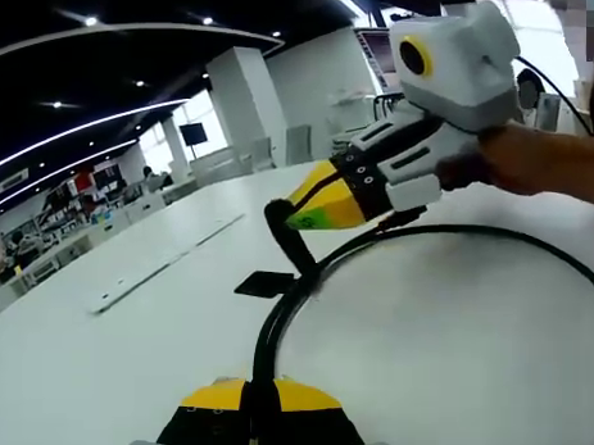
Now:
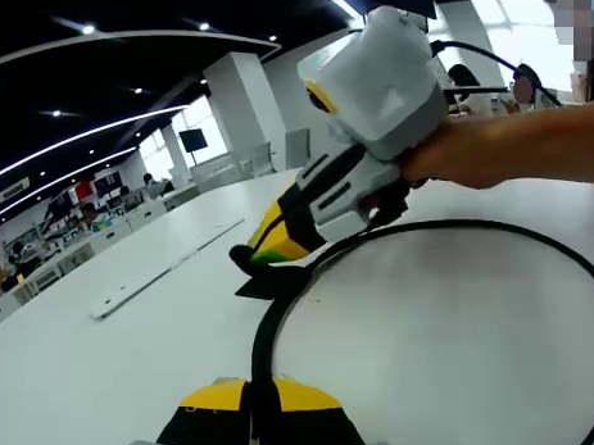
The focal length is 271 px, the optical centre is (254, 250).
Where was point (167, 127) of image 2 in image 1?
[168, 120]
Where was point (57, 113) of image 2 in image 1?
[57, 104]
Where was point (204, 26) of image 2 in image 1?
[208, 20]
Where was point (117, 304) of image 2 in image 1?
[115, 299]
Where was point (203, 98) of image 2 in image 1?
[204, 92]
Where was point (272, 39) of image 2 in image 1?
[276, 35]
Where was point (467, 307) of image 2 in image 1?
[475, 310]
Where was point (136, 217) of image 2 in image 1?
[135, 210]
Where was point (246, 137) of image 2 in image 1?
[247, 132]
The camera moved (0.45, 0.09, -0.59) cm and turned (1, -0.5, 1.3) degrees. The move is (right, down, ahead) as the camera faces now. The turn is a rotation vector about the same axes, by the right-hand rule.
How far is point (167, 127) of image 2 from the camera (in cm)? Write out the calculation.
Match in image 1: (168, 120)
Lens distortion: too large to triangulate
Depth by eye ≈ 533.9 cm
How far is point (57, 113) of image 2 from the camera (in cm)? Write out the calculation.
Match in image 1: (57, 104)
Lens distortion: too large to triangulate
Depth by eye ≈ 286.6 cm
